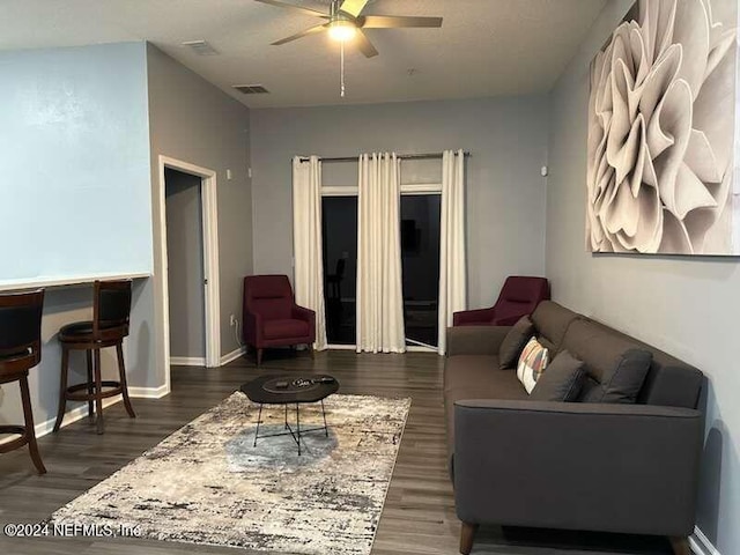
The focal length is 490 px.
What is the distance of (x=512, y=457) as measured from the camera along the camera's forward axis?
196cm

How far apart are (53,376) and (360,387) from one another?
2395mm

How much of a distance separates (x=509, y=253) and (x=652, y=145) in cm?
352

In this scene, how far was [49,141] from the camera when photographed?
430 centimetres

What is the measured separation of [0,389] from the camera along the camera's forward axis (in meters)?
3.07

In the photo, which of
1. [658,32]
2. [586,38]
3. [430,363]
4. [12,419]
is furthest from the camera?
[430,363]

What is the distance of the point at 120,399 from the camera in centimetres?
417

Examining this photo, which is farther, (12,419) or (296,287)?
(296,287)

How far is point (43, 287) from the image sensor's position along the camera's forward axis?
312 centimetres

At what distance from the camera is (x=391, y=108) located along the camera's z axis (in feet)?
19.7

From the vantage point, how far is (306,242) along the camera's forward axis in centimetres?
617

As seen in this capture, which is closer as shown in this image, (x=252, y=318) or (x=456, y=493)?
(x=456, y=493)

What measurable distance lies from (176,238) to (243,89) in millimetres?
1814

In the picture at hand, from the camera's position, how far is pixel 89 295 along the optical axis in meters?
3.87

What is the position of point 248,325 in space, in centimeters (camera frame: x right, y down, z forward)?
(-140, 55, 567)

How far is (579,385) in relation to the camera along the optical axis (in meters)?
2.27

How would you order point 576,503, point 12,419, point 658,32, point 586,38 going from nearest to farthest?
point 576,503 < point 658,32 < point 12,419 < point 586,38

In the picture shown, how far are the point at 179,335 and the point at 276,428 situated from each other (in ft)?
8.55

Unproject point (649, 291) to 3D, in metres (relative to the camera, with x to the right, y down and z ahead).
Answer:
(1.46, 0.08, 2.58)

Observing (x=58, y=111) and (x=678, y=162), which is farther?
(x=58, y=111)

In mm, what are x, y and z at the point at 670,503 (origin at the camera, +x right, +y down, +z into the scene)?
(1151, 867, 1895)

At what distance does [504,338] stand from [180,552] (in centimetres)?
274

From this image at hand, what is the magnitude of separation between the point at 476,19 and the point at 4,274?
459 centimetres
